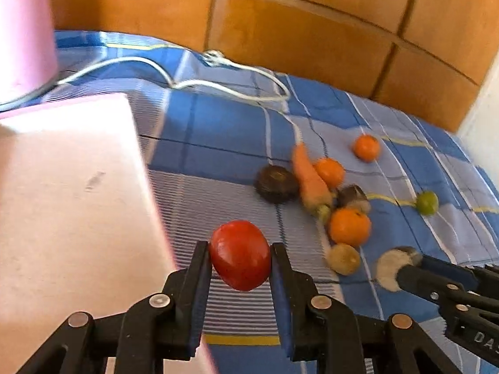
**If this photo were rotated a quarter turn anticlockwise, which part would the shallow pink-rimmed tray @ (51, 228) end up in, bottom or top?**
bottom

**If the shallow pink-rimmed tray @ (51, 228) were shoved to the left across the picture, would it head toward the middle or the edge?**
the edge

